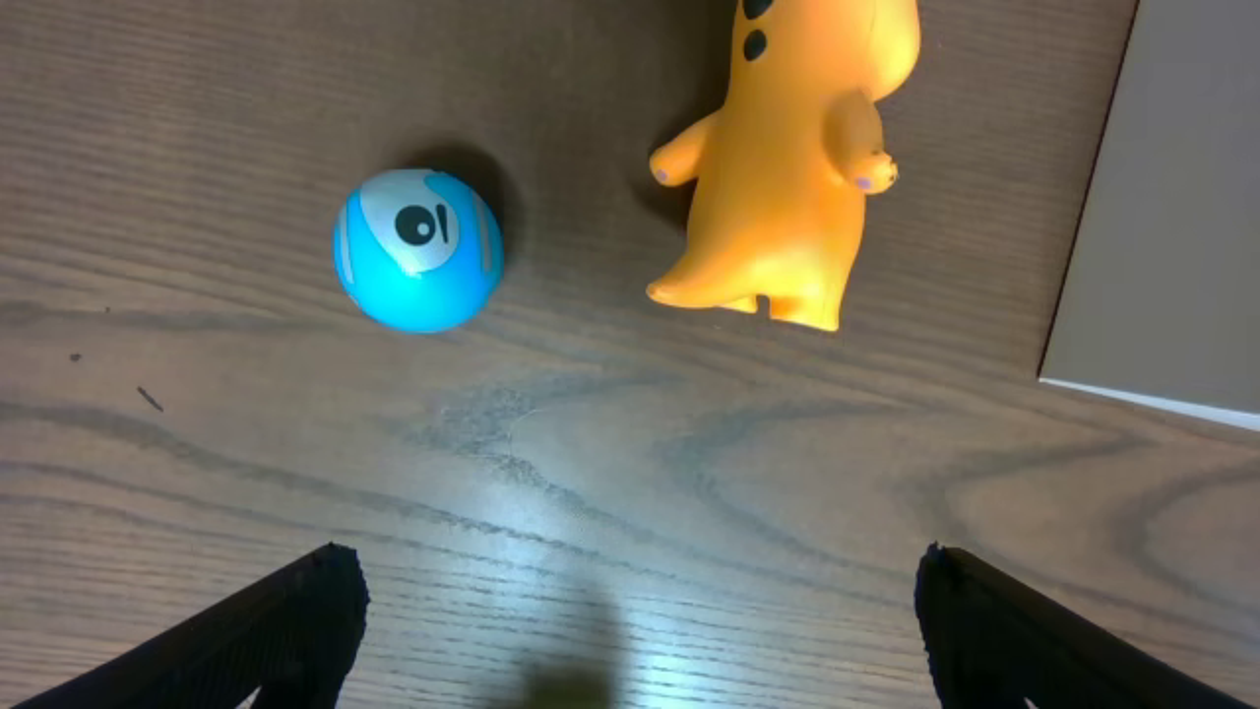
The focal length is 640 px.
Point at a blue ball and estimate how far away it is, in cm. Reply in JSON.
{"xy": [418, 237], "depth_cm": 20.7}
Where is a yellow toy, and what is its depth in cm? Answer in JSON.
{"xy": [784, 156], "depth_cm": 20.9}
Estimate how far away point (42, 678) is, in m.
0.270
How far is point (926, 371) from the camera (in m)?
0.280
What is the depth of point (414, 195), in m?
0.209
